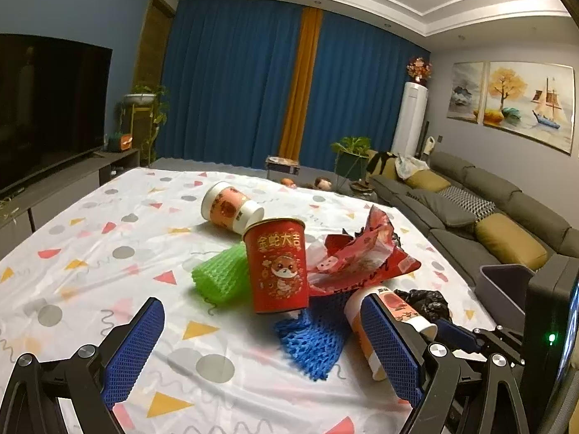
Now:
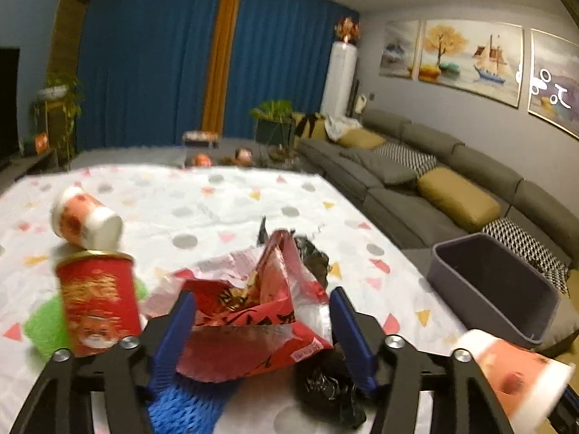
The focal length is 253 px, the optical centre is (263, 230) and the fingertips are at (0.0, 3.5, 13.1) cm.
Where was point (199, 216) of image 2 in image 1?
[313, 223]
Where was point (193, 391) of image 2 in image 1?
[330, 325]
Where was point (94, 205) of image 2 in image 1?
[246, 198]
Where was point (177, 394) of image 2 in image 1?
[320, 324]
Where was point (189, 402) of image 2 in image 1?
[328, 330]
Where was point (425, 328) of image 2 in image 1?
[470, 321]
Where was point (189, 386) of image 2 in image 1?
[328, 321]
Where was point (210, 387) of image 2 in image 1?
[340, 324]
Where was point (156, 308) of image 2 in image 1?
[310, 260]
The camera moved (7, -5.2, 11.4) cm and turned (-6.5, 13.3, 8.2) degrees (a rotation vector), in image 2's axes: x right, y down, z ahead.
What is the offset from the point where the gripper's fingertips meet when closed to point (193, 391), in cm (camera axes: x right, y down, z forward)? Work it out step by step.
Same point in image 1: (330, 325)
Lens distortion: too large to triangulate
Depth ≈ 14.6 cm
Right of the camera ≈ -4.9 cm
Down from the camera ≈ 11.3 cm
Offset = (right, down, depth) - fingertips = (-4.9, 11.3, 14.6) - (0.0, 3.5, 13.1) = (-4.9, 7.8, 1.5) cm
Would the fingertips close on that exact spot? no
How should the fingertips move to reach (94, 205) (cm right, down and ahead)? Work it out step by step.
Same point in image 1: (246, 198)
Lens distortion: too large to triangulate
Depth ≈ 23.8 cm
Right of the camera ≈ -19.1 cm
Down from the camera ≈ -2.9 cm
Offset = (right, down, depth) - fingertips = (-19.1, -2.9, 23.8) - (0.0, 3.5, 13.1) = (-19.1, -6.4, 10.7) cm
Would the fingertips close on that exact spot? no
